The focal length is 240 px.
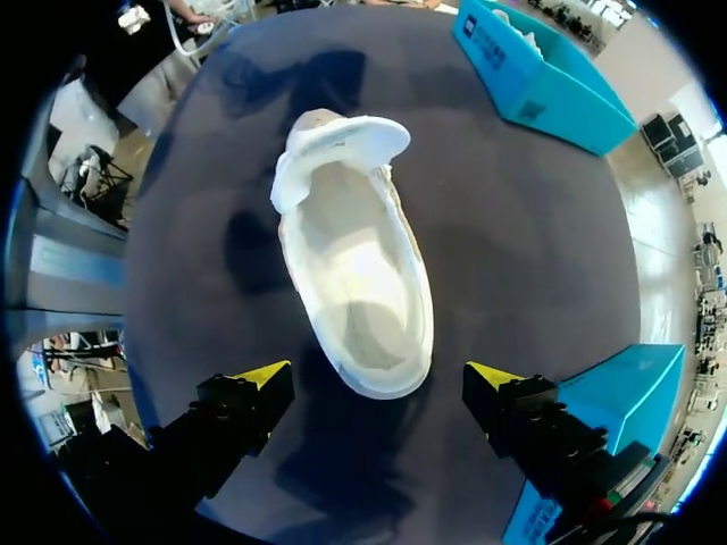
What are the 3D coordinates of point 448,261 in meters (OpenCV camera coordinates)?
(0.074, -0.019, 0.252)

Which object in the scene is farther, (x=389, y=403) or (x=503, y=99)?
(x=503, y=99)

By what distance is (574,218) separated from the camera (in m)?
0.273

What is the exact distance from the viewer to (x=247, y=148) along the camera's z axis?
0.843ft

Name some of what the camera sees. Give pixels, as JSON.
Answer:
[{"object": "shoe", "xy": [353, 273]}]

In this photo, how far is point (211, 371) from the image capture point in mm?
220

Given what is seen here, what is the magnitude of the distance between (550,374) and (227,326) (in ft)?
1.340

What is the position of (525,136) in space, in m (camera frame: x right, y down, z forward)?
(0.238, -0.233, 0.286)

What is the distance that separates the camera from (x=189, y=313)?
22.6 centimetres

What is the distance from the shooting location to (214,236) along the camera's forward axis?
240 millimetres

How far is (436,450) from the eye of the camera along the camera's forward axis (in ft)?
0.736

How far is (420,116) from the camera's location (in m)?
0.276

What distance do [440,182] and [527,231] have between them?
0.131m

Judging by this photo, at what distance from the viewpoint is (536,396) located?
0.204ft

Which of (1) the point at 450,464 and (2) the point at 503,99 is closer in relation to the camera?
(1) the point at 450,464

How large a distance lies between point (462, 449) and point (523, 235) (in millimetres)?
278

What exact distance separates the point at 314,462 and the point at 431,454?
139 mm
